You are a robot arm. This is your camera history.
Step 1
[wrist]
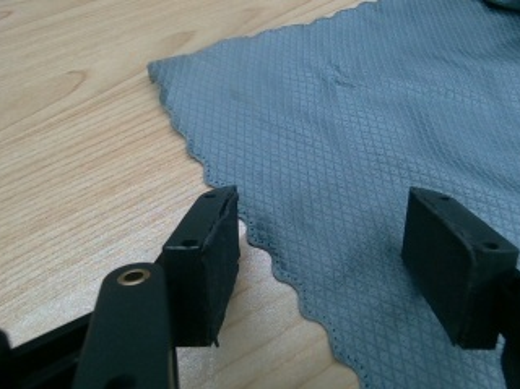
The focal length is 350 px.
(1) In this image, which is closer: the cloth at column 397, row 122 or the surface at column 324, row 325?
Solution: The surface at column 324, row 325.
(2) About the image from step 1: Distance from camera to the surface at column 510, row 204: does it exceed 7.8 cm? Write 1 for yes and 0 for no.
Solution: 1
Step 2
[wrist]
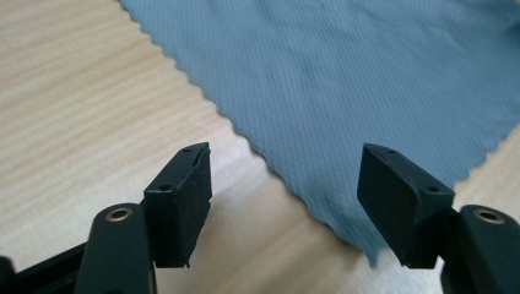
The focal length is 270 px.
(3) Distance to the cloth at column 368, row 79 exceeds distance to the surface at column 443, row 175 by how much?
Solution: 2.9 cm.
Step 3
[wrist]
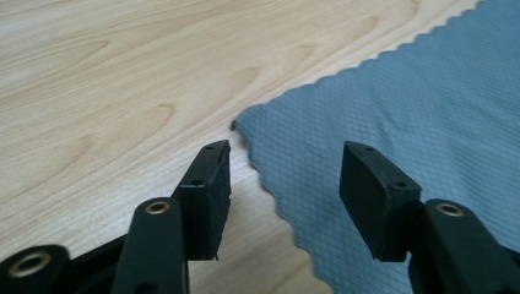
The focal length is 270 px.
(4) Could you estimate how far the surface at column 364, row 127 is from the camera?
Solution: 13.1 cm.
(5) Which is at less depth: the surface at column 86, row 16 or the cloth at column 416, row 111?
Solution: The cloth at column 416, row 111.
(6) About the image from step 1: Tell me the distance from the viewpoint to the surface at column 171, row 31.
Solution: 16.9 cm.
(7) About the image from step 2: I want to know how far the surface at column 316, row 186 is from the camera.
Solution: 11.9 cm.
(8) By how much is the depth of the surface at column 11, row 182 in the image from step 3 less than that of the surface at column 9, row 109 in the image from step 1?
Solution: 2.8 cm.
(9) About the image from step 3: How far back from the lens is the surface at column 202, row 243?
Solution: 7.3 cm.
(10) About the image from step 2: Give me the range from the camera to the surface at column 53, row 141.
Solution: 12.3 cm.
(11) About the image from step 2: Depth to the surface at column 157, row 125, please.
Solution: 13.1 cm.
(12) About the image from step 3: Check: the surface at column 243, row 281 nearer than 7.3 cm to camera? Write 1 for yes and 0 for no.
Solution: 0
